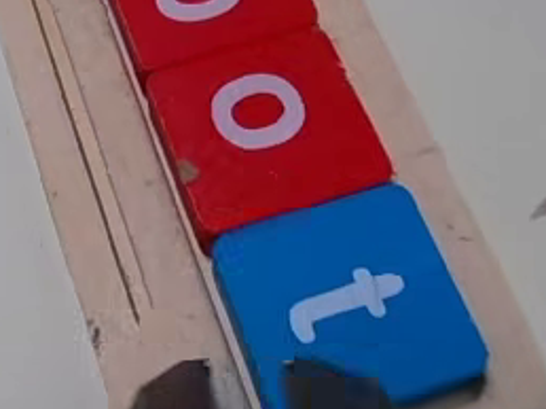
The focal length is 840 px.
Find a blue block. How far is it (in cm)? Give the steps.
Location: (341, 282)
Edge pixels: (243, 347), (446, 273)
Apparent size = sqrt((446 - 243)**2 + (347 - 273)**2) = 216 px
Actual size ~ 3.1 cm
Depth = focal length * actual size / apparent size = 840 * 3.1 / 216 = 12.1 cm
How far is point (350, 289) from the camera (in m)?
0.118
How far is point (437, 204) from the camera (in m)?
0.129
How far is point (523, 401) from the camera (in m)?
0.118
